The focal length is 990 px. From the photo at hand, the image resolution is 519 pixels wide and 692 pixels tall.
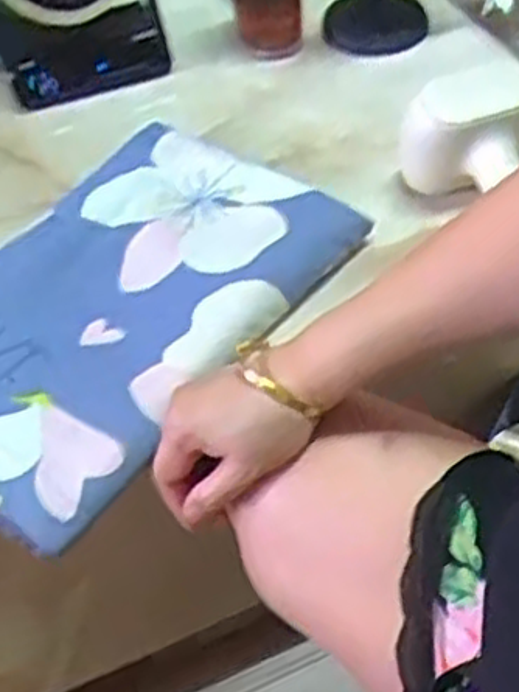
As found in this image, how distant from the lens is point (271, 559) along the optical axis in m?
0.61

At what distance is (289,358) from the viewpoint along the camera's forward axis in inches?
23.55

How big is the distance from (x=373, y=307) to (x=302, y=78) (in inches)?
19.68

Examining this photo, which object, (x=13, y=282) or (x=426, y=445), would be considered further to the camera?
(x=13, y=282)

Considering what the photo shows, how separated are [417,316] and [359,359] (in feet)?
0.14

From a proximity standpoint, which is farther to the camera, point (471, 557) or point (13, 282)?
point (13, 282)

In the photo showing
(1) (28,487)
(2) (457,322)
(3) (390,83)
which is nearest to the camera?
(2) (457,322)

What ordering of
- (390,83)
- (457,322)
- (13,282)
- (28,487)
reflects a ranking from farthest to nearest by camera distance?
(390,83) → (13,282) → (28,487) → (457,322)

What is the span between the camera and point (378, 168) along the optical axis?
2.916 ft

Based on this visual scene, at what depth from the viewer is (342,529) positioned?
0.60m

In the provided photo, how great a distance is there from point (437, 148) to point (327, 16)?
0.30 meters

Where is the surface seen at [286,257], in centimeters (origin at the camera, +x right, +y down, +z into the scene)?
(2.2, -7.0, 80.0)

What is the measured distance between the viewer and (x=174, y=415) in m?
0.61

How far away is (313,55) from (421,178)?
0.25 meters

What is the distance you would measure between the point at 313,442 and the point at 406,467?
60 mm

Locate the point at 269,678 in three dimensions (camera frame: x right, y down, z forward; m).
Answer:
(0.010, 0.365, 1.051)

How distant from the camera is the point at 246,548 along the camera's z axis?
2.018 ft

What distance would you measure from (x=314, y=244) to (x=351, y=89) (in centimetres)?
24.6

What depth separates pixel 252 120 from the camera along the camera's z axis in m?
0.97

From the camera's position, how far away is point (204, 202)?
862mm

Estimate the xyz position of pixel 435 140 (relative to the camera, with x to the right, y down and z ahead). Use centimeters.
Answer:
(14.8, -17.1, 84.7)

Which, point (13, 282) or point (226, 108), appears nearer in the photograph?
point (13, 282)

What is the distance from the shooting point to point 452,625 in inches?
22.29
